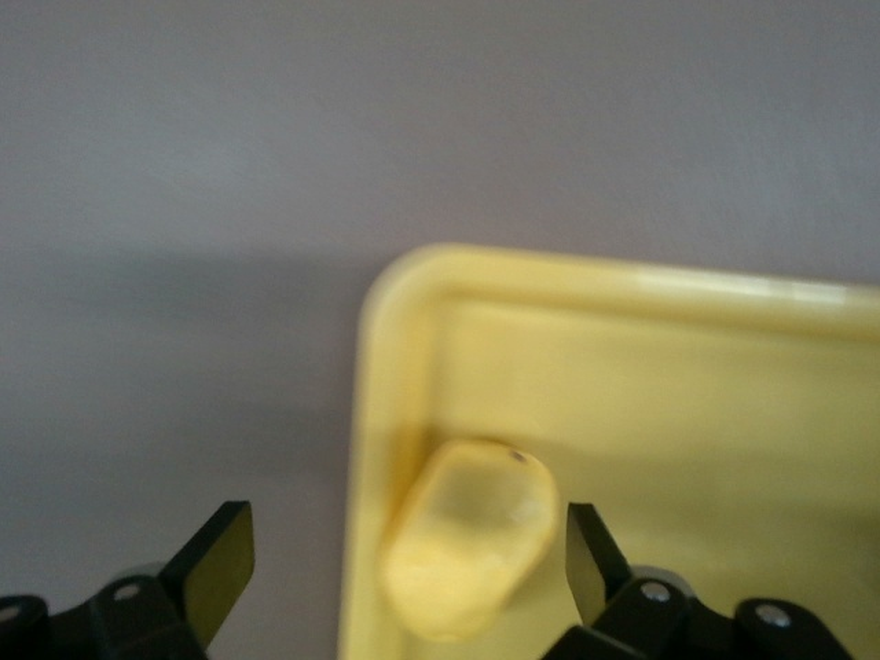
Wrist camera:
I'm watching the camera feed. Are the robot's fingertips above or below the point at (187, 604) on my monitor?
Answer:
above
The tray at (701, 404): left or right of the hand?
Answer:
right
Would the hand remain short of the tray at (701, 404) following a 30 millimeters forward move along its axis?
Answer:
yes
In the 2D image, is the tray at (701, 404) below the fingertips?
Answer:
no
